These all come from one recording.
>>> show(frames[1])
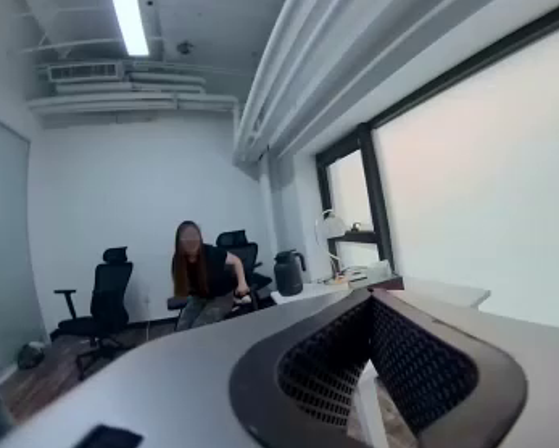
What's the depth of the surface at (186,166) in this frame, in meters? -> 3.28 m
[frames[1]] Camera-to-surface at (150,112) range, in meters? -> 3.15 m
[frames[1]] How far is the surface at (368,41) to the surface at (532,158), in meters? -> 1.03 m
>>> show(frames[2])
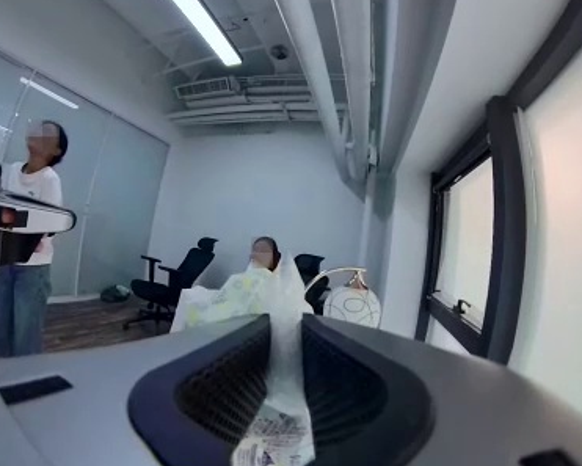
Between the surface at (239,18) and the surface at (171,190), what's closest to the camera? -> The surface at (239,18)
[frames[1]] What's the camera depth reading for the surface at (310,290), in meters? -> 1.32 m
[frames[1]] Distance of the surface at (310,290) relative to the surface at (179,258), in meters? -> 1.17 m
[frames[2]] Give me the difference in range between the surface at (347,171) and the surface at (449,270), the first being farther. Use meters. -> 1.20 m
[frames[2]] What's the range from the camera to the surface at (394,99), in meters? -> 1.09 m
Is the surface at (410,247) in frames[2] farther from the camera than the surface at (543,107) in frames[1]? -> Yes
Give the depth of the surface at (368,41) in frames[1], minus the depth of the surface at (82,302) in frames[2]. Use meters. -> -1.38 m
